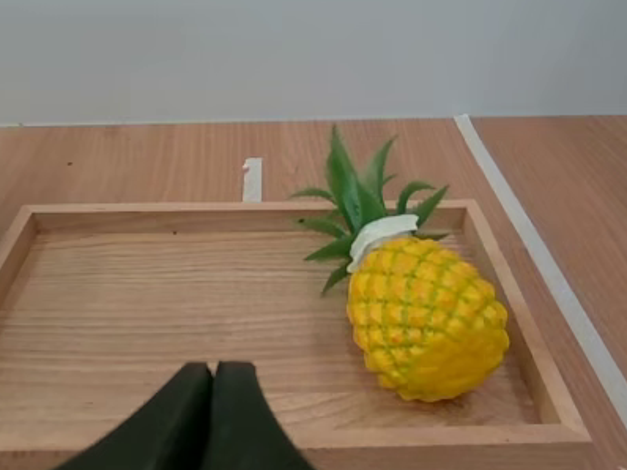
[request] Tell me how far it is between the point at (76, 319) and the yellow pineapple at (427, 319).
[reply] 17.1 centimeters.
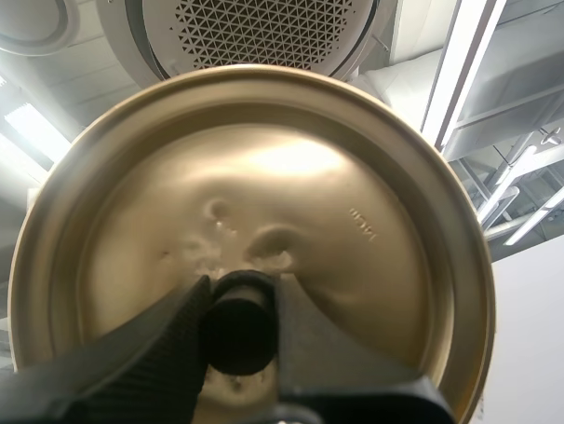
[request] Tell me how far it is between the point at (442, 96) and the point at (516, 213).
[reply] 334.6 centimeters.
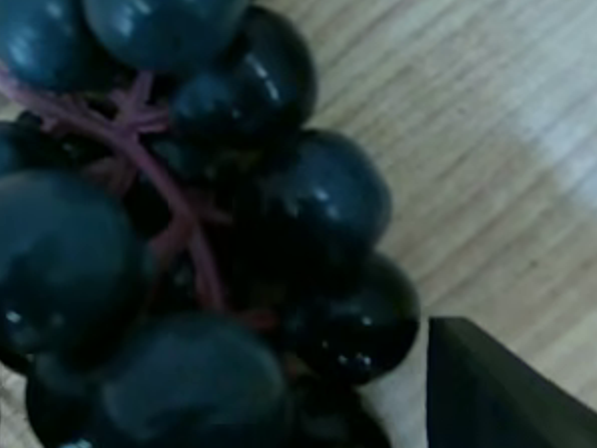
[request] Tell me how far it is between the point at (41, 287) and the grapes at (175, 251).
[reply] 2.7 centimeters.
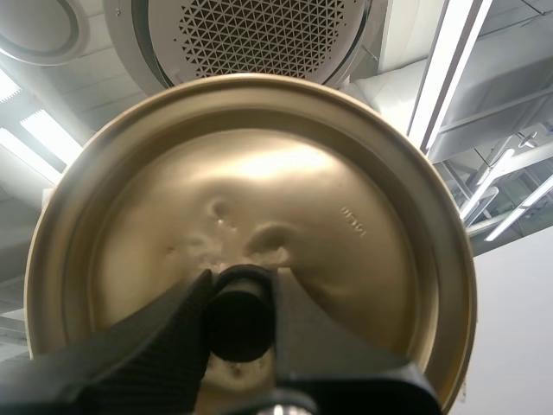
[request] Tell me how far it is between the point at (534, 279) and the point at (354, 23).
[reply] 50.1 centimeters.
